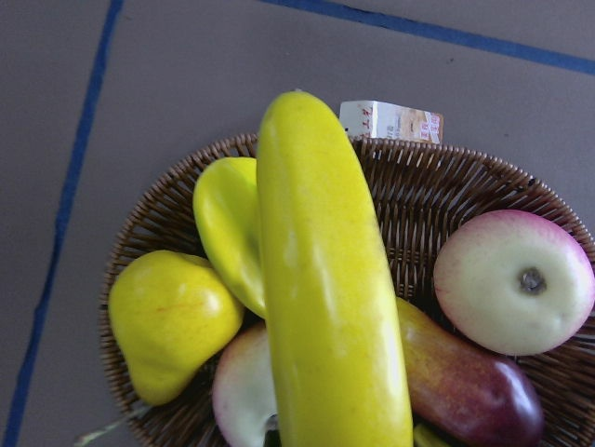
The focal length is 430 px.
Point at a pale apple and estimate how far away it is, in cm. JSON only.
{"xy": [515, 279], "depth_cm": 21.9}
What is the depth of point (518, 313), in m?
0.219
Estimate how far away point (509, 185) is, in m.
0.264
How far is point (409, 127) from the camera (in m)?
0.300
